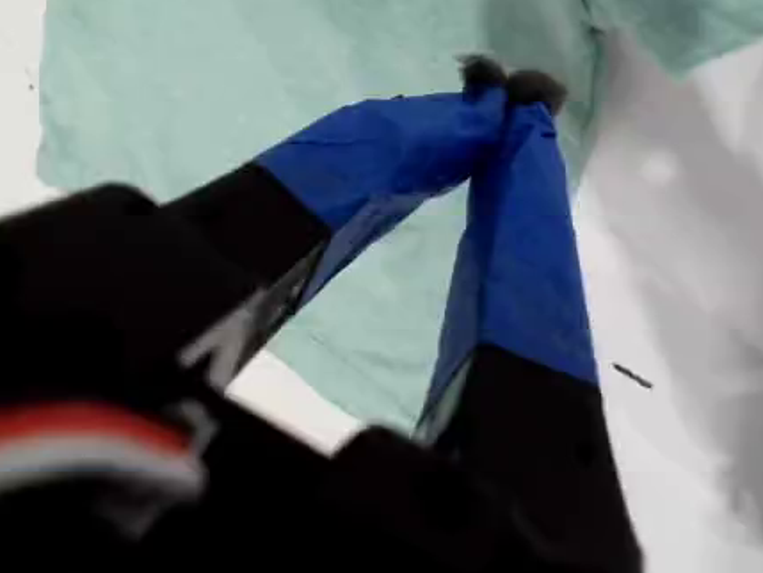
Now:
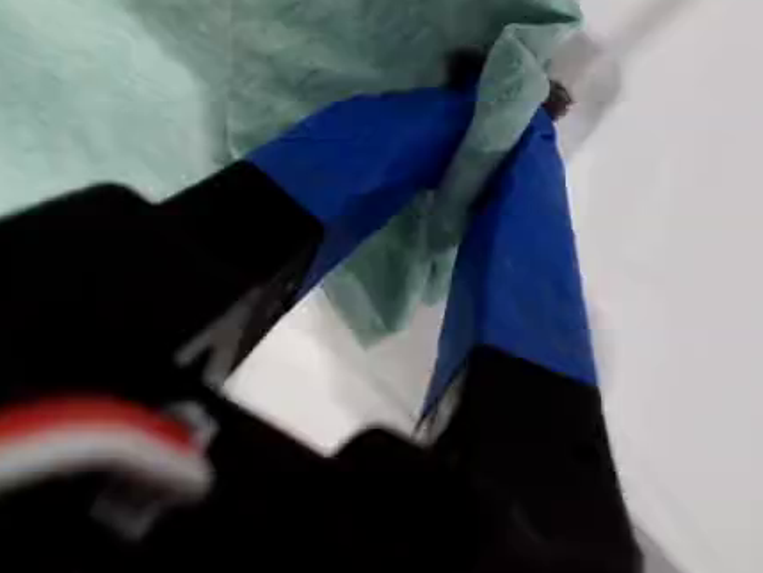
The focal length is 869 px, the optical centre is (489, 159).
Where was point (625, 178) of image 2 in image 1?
out of view
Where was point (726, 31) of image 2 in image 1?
out of view
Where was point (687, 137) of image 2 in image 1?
out of view
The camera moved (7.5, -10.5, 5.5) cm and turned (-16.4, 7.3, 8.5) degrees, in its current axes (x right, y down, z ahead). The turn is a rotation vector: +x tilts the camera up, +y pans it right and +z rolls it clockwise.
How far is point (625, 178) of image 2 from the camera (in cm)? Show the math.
Match in image 1: out of view, so can't triangulate
Depth ≈ 17.2 cm
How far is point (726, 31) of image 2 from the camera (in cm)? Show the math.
Match in image 1: out of view, so can't triangulate
Depth ≈ 15.1 cm
